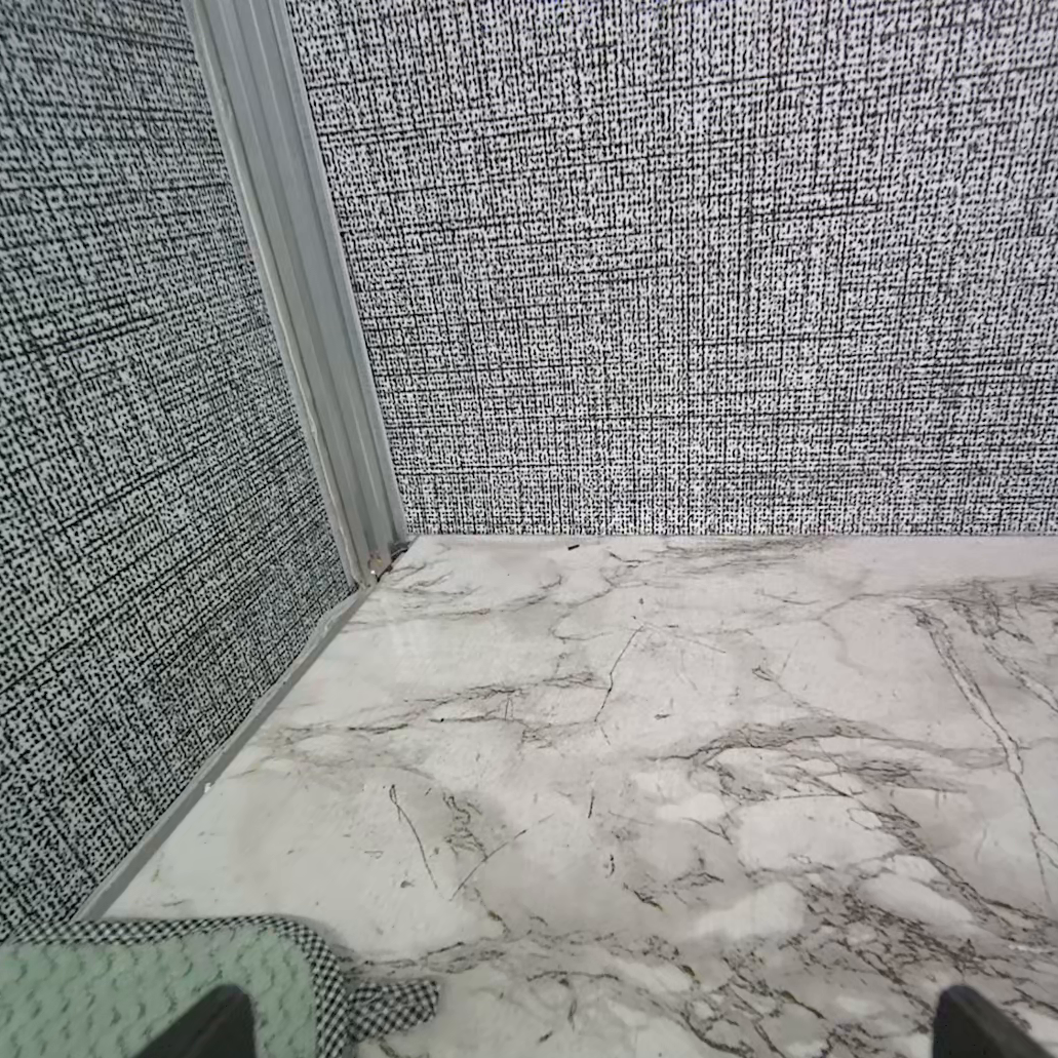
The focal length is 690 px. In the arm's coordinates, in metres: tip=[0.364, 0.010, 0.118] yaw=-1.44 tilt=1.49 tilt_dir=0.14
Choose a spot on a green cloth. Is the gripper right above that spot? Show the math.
Green cloth: pixel (83, 1023)
Where the gripper would land: below the picture
Offset right in the picture ≈ -0.156 m
Offset up in the picture ≈ 0.063 m
Picture right, in the arm's axes = (cos(yaw), sin(yaw)) = (cos(-1.44), sin(-1.44)) = (0.130, -0.991)
Picture up, in the arm's axes = (-sin(yaw), cos(yaw)) = (0.991, 0.130)
Move = offset right × picture right + offset up × picture up = -0.156 × (0.130, -0.991) + 0.063 × (0.991, 0.130) = (0.042, 0.163) m
Goal = tip + move = (0.364, 0.010) + (0.042, 0.163) = (0.406, 0.173) m
Distance to move = √(0.042² + 0.163²) = 0.168 m
Lined up (within 0.02 m)? 0.168 ≥ 0.02, so no
